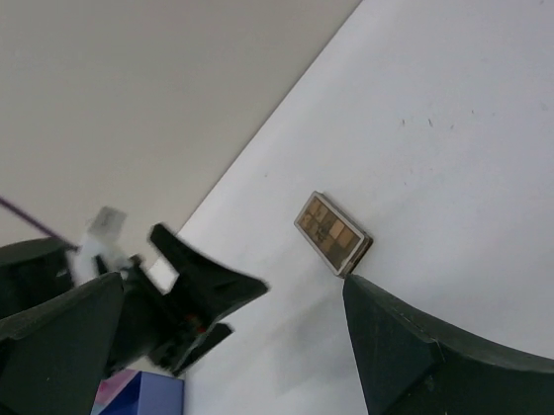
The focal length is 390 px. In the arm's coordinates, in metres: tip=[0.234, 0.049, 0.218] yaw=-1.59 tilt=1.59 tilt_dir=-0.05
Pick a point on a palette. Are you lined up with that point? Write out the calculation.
Palette: at (330, 231)
Going straight down, the gripper lands at: (532, 389)
Offset right in the picture ≈ -0.118 m
Offset up in the picture ≈ 0.212 m
Picture right, in the arm's axes = (cos(yaw), sin(yaw)) = (cos(-1.59), sin(-1.59)) = (-0.019, -1.000)
Picture up, in the arm's axes = (-sin(yaw), cos(yaw)) = (1.000, -0.019)
Move = offset right · picture right + offset up · picture up = -0.118 · (-0.019, -1.000) + 0.212 · (1.000, -0.019) = (0.214, 0.114) m
New position = tip + move = (0.234, 0.049) + (0.214, 0.114) = (0.448, 0.163) m
Length of the move = √(0.214² + 0.114²) = 0.242 m
Lined up (within 0.02 m)? 0.242 ≥ 0.02, so no
